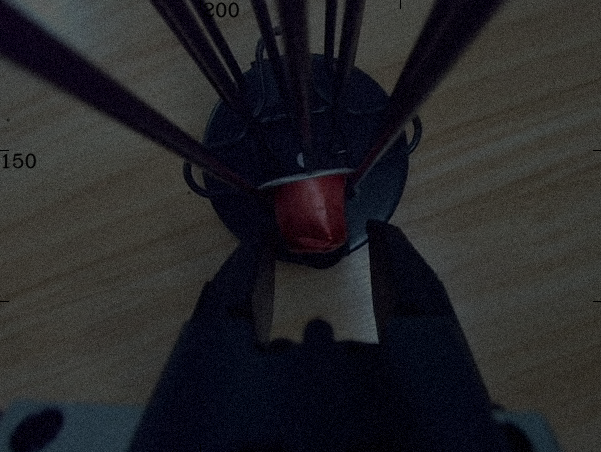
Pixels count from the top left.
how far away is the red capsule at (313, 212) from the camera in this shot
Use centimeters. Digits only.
11
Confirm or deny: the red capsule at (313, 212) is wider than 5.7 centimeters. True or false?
false
